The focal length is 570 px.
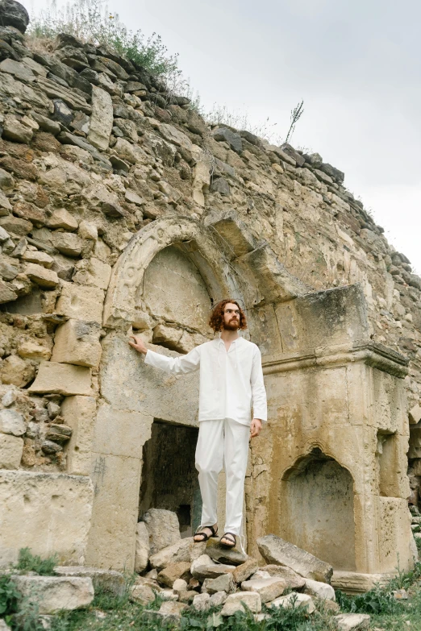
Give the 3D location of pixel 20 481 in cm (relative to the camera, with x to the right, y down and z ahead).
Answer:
(-96, 84, 288)

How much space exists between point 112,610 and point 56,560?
0.39 metres

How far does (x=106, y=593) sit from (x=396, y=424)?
3103 millimetres

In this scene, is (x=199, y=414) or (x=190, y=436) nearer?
(x=199, y=414)

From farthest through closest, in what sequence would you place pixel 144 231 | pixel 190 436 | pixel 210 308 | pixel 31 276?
pixel 190 436, pixel 210 308, pixel 144 231, pixel 31 276

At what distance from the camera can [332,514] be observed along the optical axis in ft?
16.2

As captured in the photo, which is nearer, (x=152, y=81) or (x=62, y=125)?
(x=62, y=125)

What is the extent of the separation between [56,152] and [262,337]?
2.51 meters

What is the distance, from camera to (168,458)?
6.62 meters

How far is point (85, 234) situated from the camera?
4070mm

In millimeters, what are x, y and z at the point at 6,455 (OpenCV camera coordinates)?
(-1089, 750, 3039)

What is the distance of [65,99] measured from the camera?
173 inches

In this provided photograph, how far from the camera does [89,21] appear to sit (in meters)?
5.98

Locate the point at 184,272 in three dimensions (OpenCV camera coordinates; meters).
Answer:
(-0.24, -0.39, 5.24)

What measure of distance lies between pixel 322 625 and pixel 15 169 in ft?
10.9

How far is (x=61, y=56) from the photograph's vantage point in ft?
15.5

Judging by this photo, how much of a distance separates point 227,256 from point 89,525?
9.65 ft

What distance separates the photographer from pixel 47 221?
3906 millimetres

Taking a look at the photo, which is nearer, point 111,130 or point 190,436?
point 111,130

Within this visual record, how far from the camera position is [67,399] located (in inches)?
141

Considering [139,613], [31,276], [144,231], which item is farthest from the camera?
[144,231]

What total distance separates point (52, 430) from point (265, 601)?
5.11 feet

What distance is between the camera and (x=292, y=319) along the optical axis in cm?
529
